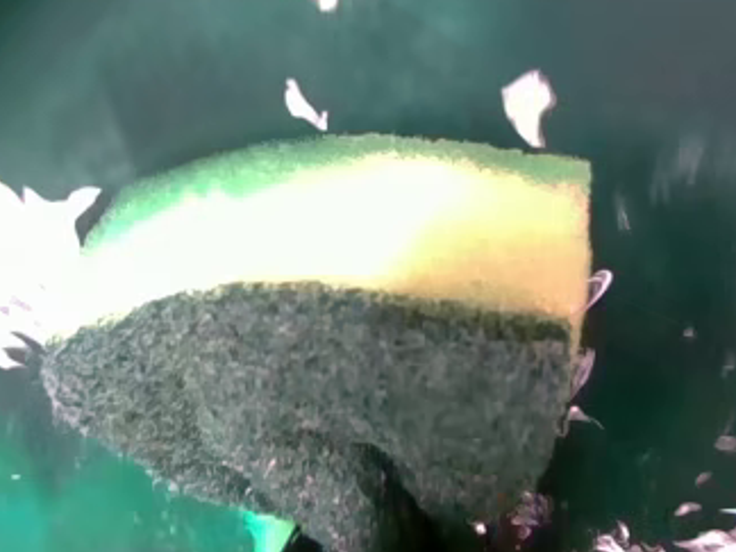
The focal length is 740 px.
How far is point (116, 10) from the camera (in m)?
0.087
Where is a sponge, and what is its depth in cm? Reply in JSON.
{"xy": [341, 312], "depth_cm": 7.2}
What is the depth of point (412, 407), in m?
0.074
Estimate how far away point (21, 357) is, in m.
0.098
